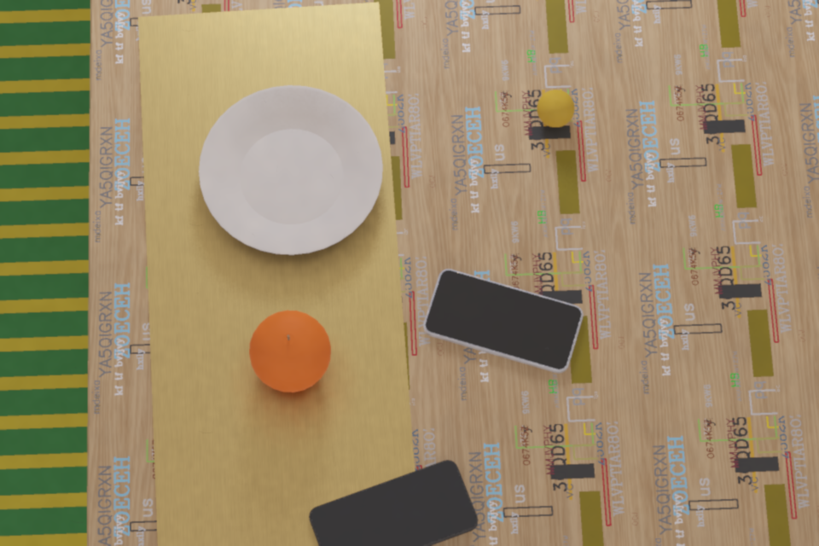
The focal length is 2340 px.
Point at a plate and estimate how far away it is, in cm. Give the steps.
Position in the image: (290, 170)
Opposite edges: (199, 169), (381, 169)
Apparent span = 381 - 199 = 182 px
Physical span ≈ 19.0 cm
Depth = focal length × physical span / apparent span = 2340 × 19.0 / 182 = 244.3 cm
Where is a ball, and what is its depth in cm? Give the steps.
Position in the image: (555, 108)
Opposite edges: (542, 95), (568, 121)
Apparent span = √((568 - 542)² + (121 - 95)²) = 37 px
Physical span ≈ 3.8 cm
Depth = focal length × physical span / apparent span = 2340 × 3.8 / 37 = 240.3 cm
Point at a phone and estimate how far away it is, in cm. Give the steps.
Position in the image: (503, 321)
Opposite edges: (431, 299), (575, 341)
Apparent span = √((575 - 431)² + (341 - 299)²) = 150 px
Physical span ≈ 15.4 cm
Depth = focal length × physical span / apparent span = 2340 × 15.4 / 150 = 240.2 cm
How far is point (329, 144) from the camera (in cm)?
246.8
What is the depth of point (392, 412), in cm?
237.1
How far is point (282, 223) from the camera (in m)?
2.437
